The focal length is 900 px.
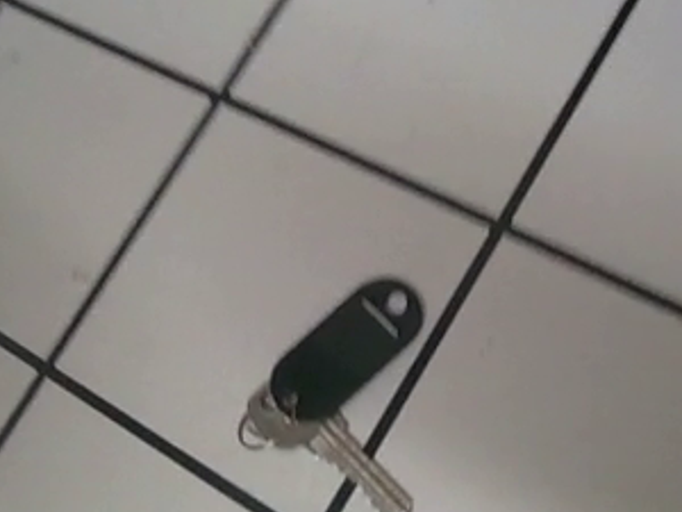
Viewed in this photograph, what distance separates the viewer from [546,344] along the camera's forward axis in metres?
0.24

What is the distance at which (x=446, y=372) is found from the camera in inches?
9.43

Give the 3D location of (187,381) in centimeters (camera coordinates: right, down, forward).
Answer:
(-4.4, 3.6, 25.7)

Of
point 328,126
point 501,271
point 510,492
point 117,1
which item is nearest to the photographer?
point 510,492

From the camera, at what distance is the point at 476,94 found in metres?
0.27

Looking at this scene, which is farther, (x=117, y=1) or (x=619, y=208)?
(x=117, y=1)

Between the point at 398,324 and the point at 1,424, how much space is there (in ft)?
0.41

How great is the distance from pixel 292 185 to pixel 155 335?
60mm

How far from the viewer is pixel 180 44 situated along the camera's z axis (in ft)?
0.98

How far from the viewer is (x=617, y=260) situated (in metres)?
0.24

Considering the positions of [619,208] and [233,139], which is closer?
[619,208]

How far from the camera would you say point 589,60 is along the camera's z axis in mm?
261

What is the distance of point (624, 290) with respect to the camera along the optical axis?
0.24m

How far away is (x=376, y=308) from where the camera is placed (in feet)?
0.82

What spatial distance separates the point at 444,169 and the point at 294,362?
7.0 centimetres

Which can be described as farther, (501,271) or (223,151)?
(223,151)

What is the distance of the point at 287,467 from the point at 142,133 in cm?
11.9

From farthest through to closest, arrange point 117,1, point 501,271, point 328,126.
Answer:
point 117,1, point 328,126, point 501,271

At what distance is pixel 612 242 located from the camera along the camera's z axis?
241mm

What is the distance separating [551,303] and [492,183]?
0.129ft

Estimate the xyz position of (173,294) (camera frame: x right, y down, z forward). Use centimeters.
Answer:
(-5.0, 1.2, 26.8)

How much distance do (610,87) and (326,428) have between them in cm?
12.4

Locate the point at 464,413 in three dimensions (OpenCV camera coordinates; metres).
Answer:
(0.033, 0.041, 0.234)
